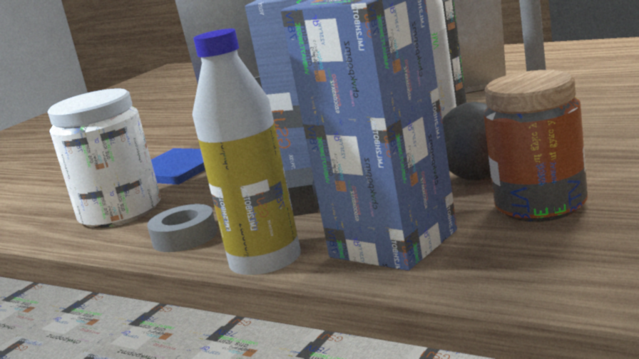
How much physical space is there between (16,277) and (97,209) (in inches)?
3.98

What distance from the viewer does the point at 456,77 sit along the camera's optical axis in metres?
0.854

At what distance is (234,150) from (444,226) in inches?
6.44

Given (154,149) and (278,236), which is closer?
(278,236)

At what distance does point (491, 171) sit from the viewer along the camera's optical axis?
62.0cm

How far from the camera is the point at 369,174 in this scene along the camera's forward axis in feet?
1.832

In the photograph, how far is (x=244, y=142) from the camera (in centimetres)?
57.6

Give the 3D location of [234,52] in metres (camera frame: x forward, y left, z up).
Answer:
(0.576, 0.060, 0.090)

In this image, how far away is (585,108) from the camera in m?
0.838

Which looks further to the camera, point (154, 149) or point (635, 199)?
point (154, 149)

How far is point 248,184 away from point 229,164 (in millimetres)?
20

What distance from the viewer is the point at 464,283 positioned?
539 millimetres

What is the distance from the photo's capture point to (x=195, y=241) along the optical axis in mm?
680

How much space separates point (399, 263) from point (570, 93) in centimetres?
17.0

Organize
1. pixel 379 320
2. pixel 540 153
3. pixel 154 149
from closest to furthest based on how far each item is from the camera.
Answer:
pixel 379 320, pixel 540 153, pixel 154 149

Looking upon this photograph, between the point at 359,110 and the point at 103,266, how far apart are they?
0.276 m

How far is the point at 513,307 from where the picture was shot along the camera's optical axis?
1.640 feet

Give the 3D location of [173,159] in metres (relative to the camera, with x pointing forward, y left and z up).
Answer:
(0.904, 0.161, 0.022)

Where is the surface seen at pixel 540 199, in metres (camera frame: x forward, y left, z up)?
(0.594, -0.161, -0.015)

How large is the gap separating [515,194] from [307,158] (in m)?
0.216

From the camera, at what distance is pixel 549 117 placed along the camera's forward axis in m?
0.573

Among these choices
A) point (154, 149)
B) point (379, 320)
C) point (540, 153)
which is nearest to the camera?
point (379, 320)

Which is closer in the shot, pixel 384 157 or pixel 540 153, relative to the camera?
pixel 384 157
